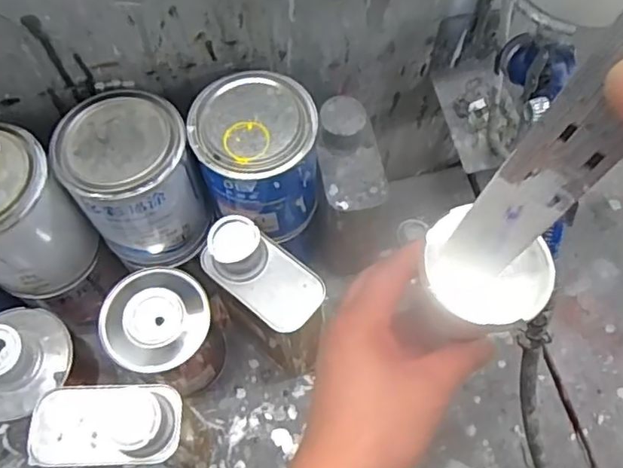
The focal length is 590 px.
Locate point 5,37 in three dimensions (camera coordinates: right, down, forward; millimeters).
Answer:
(-227, -146, 443)

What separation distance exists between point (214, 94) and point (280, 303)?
7.50 inches

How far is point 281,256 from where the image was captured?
540 mm

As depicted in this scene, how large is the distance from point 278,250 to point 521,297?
28.5cm

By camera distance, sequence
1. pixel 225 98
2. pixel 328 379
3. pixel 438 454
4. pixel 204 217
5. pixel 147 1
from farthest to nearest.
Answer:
pixel 438 454 → pixel 204 217 → pixel 225 98 → pixel 147 1 → pixel 328 379

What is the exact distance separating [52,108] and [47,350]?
0.21 meters

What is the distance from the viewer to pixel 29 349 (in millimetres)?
530

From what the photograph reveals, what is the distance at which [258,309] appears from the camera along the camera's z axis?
517 millimetres

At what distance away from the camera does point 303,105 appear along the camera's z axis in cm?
49.9

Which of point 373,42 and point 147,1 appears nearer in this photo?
point 147,1

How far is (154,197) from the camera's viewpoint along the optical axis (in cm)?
48.4

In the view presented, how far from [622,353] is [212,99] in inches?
21.55

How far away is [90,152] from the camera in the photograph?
48.3 centimetres

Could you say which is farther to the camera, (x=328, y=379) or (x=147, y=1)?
(x=147, y=1)

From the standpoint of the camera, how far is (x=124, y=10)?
0.45 metres

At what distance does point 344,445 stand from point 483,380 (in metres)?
0.42

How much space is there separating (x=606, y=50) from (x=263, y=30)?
0.36 meters

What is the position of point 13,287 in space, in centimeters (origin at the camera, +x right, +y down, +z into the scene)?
(-27.2, 4.9, 54.7)

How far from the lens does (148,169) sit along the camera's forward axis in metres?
0.47

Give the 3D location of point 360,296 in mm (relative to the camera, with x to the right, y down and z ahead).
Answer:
(27, 35, 326)

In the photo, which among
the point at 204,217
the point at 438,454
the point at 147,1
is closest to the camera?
the point at 147,1

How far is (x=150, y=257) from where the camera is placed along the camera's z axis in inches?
23.32

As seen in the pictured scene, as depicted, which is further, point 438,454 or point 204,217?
point 438,454
